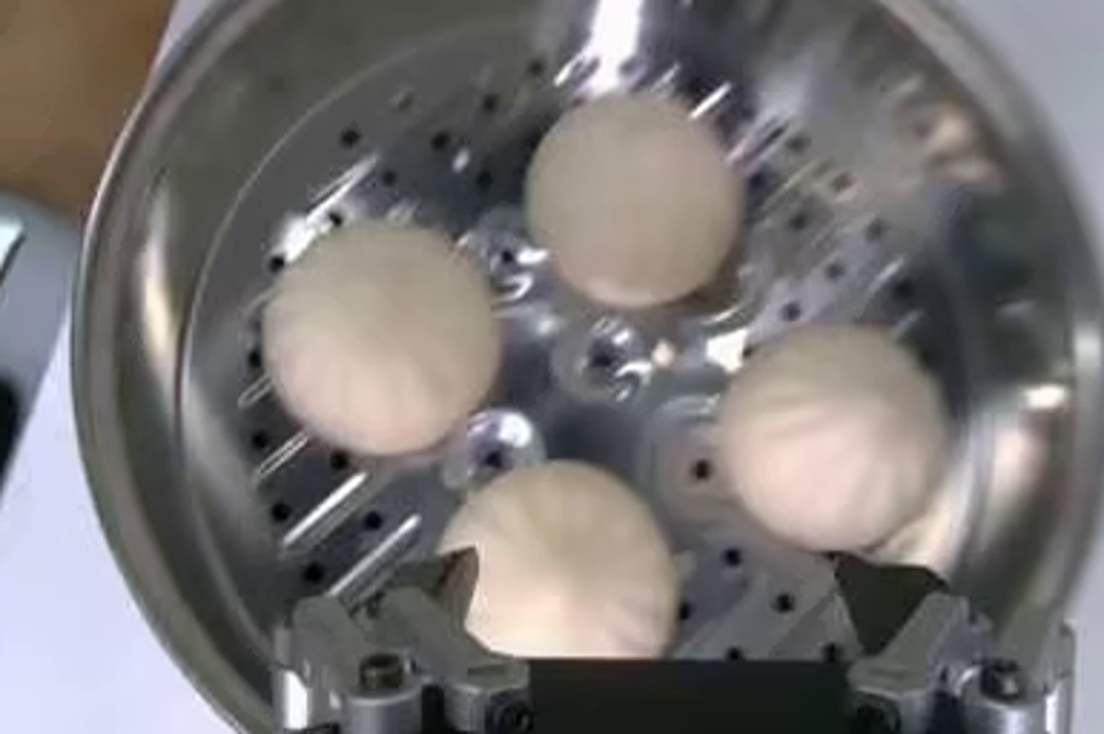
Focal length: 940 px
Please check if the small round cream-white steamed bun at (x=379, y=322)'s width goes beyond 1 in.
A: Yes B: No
A: Yes
